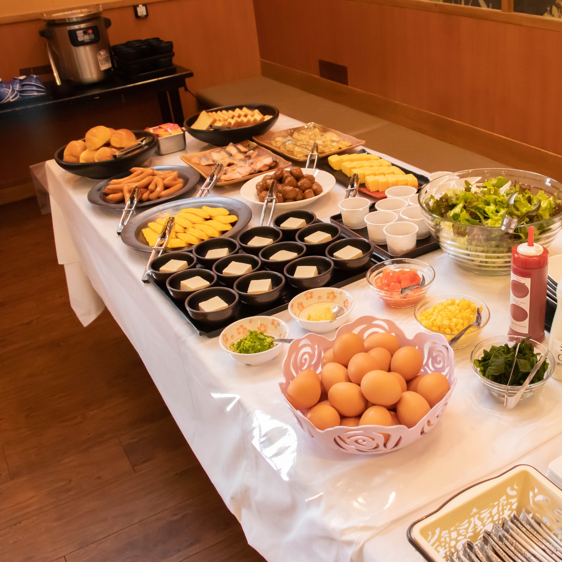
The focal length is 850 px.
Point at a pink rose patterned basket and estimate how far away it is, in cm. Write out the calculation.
Pixel: (369, 434)
Edge pixels: (281, 388), (454, 385)
Size in the image = sqrt((454 - 281)^2 + (388 - 385)^2) = 173 px
Real size ≈ 27.1 cm
Depth = focal length * real size / size in the image = 850 * 27.1 / 173 = 133.2 cm
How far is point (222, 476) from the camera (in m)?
1.490
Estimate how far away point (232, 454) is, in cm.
143.6
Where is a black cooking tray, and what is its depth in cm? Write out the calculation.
Pixel: (382, 248)
Edge pixels: (330, 221), (438, 249)
Size in the image = sqrt((438 - 330)^2 + (249 - 221)^2) = 112 px
Real size ≈ 21.9 cm
Depth = focal length * real size / size in the image = 850 * 21.9 / 112 = 166.2 cm
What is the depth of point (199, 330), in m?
1.530
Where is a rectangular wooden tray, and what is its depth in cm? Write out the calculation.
Pixel: (289, 132)
Edge pixels: (253, 139), (364, 142)
Size in the image = sqrt((364 - 253)^2 + (142 - 139)^2) = 111 px
Real size ≈ 29.8 cm
Depth = focal length * real size / size in the image = 850 * 29.8 / 111 = 228.2 cm
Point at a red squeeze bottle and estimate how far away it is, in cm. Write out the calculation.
Pixel: (529, 289)
Edge pixels: (526, 337), (531, 226)
Size in the image = sqrt((531 - 526)^2 + (337 - 226)^2) = 111 px
Real size ≈ 17.5 cm
Depth = focal length * real size / size in the image = 850 * 17.5 / 111 = 134.0 cm
